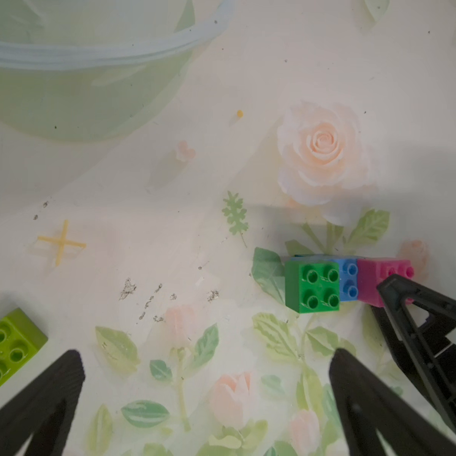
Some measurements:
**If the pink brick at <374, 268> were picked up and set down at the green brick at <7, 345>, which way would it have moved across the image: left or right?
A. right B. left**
B

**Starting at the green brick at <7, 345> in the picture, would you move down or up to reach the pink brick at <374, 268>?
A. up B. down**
A

